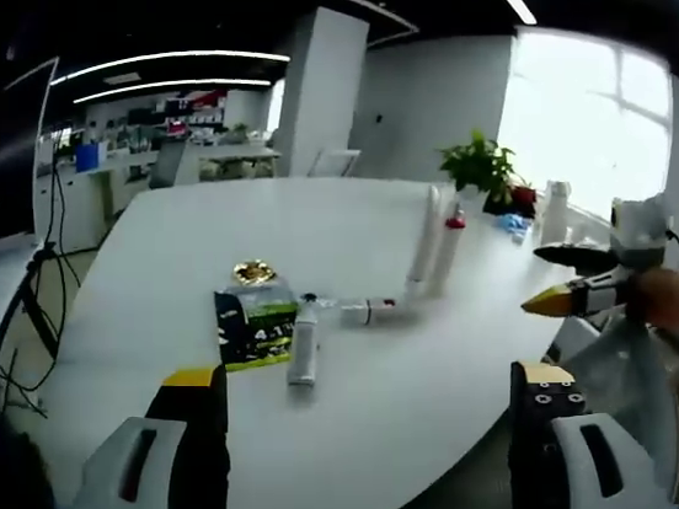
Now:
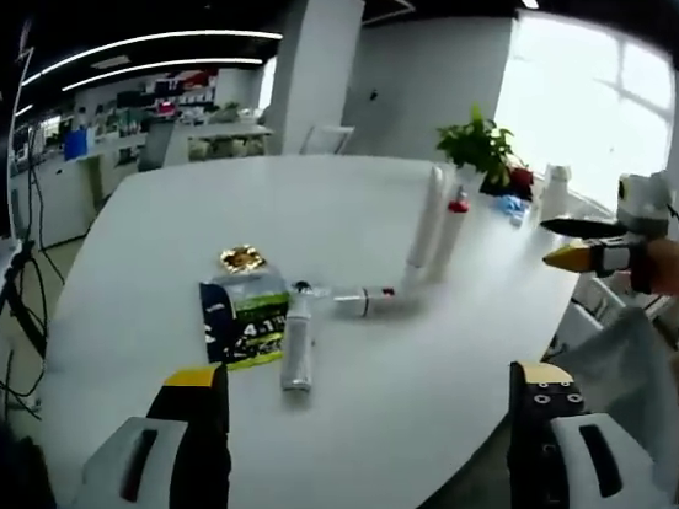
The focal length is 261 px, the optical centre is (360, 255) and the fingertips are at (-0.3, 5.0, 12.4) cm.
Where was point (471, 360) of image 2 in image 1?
[469, 367]
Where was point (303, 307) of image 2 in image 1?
[310, 314]
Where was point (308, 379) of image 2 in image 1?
[312, 376]
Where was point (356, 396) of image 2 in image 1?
[357, 395]
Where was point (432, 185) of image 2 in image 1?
[429, 204]
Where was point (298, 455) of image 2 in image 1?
[300, 448]
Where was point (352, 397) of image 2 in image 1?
[353, 396]
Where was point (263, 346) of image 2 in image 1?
[273, 348]
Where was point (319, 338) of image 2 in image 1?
[324, 343]
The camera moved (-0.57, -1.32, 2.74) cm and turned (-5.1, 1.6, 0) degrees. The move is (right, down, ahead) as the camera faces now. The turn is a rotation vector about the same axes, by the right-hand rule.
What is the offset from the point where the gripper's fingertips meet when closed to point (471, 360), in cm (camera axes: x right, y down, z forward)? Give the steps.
Match in image 1: (469, 367)
Lens distortion: large, but it has little effect on this depth
With the camera's turn undone = (469, 367) rotated by (5.1, -1.6, 0) degrees = (457, 339)
Shift in y = 339 - 360 = -21 px
Pixels from centre = 339 - 255 = 84 px
Depth = (focal length * move down - pixels from centre * move ahead) / shift = (261 * (-1.32) - 84 * 2.74) / (-21) = (-344.52 - 230.16) / (-21) = -574.68 / (-21) = 27.4 cm
Right of the camera ≈ 13.3 cm
Down from the camera ≈ 12.6 cm
Offset = (right, down, depth) - fingertips = (13.3, 12.6, 27.4) - (-0.3, 5.0, 12.4) = (13.6, 7.6, 15.0) cm
Is that point where the fingertips would close? no
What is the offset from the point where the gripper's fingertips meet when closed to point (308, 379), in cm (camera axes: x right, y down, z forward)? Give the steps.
Match in image 1: (312, 376)
Lens distortion: small
With the camera's turn undone = (312, 376) rotated by (5.1, -1.6, 0) degrees = (306, 349)
Shift in y = 349 - 379 = -30 px
Pixels from centre = 349 - 255 = 94 px
Depth = (focal length * move down - pixels from centre * move ahead) / shift = (261 * (-1.32) - 94 * 2.74) / (-30) = (-344.52 - 257.56) / (-30) = -602.08 / (-30) = 20.1 cm
Right of the camera ≈ -4.4 cm
Down from the camera ≈ 10.5 cm
Offset = (right, down, depth) - fingertips = (-4.4, 10.5, 20.1) - (-0.3, 5.0, 12.4) = (-4.1, 5.5, 7.7) cm
Is that point where the fingertips would close? no
